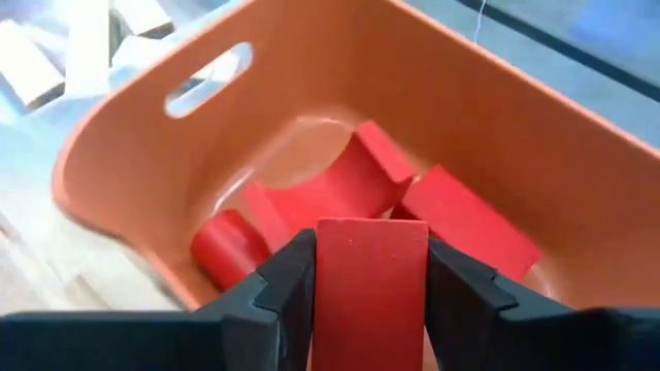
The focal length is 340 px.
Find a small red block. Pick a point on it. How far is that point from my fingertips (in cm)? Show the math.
Where the fingertips would meet: at (368, 245), depth ≈ 10.9 cm
Small red block: at (356, 190), depth ≈ 14.0 cm
Forward = object depth - fingertip depth = 14.0 - 10.9 = 3.1 cm
Right of the fingertips ≈ -0.2 cm
Down from the fingertips ≈ -1.8 cm
Distance = sqrt(forward^2 + right^2 + down^2) = sqrt(3.1^2 + (-0.2)^2 + (-1.8)^2) = 3.6 cm
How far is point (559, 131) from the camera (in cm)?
13.3
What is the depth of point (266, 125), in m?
0.193
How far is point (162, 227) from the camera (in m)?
0.153
